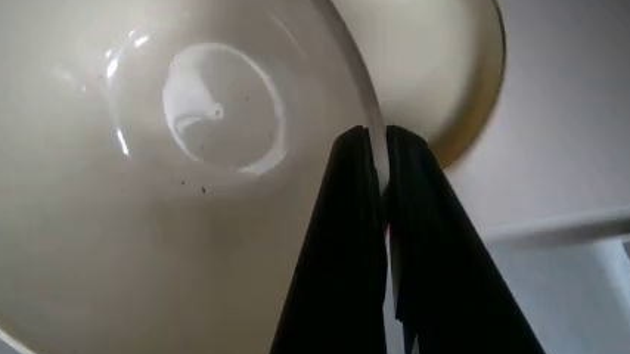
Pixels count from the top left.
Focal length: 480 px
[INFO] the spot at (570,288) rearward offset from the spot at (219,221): 36.2cm
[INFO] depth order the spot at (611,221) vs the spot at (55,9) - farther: the spot at (611,221)
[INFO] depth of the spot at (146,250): 17.5cm
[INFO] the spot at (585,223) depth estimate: 19.3cm
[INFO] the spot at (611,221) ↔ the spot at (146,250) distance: 18.4cm
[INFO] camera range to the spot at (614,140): 19.2cm
